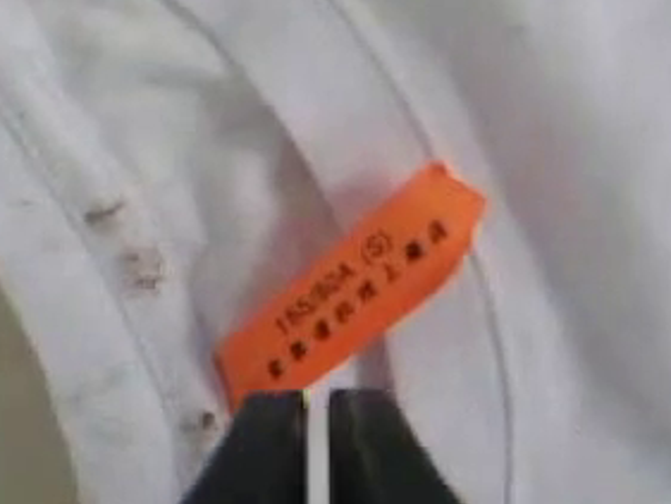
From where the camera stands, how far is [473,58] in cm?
18.6

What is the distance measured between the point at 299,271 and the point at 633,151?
0.186 feet

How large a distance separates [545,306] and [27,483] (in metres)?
0.094

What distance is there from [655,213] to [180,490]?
0.092 meters

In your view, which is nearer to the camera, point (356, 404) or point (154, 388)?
point (356, 404)

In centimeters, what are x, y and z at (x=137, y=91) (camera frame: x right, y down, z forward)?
(-3.2, -2.6, 18.6)

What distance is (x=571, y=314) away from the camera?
0.643 ft

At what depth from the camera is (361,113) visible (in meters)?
0.188

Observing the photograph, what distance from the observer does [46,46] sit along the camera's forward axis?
7.30 inches

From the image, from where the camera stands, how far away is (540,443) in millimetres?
201

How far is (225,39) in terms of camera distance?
0.184 meters

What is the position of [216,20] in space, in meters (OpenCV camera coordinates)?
(-0.019, -0.037, 0.183)

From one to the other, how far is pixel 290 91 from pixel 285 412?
0.086 m

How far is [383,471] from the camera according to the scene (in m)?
0.098

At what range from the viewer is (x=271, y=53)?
0.185 metres

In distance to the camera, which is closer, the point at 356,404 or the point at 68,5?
the point at 356,404

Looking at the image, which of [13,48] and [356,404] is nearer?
[356,404]

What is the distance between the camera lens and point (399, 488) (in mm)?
96

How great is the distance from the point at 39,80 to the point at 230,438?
3.95 inches

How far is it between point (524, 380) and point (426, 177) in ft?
0.132

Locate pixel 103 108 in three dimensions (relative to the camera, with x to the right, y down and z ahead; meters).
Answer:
(-0.037, -0.023, 0.187)
